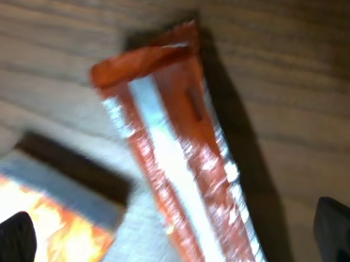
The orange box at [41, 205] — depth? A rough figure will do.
15cm
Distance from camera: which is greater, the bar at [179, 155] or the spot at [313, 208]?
The spot at [313, 208]
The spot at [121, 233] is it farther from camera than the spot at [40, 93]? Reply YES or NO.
YES
